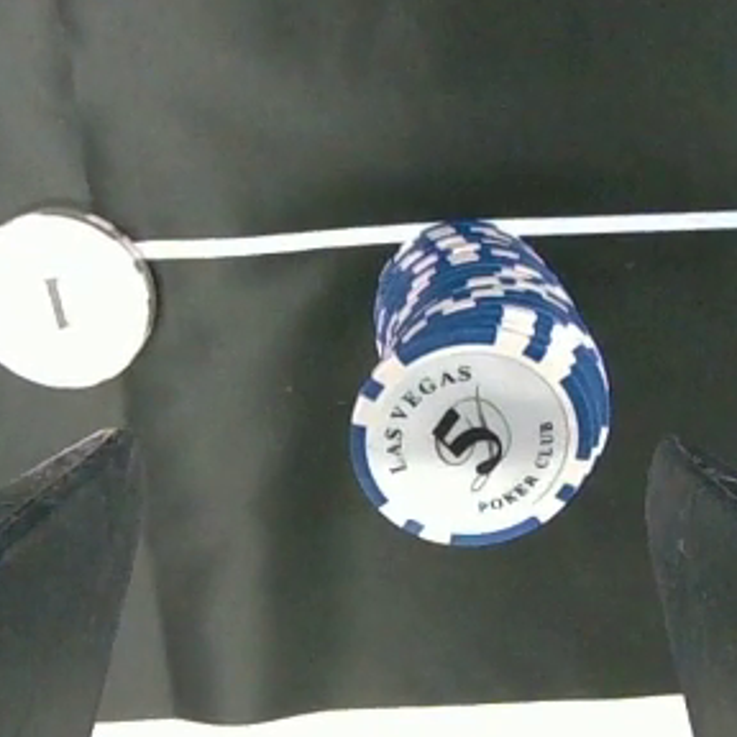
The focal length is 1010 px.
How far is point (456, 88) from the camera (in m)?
0.209
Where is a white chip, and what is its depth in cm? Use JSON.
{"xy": [57, 285], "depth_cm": 21.6}
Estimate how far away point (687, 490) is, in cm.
12.9
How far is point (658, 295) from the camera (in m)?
0.226
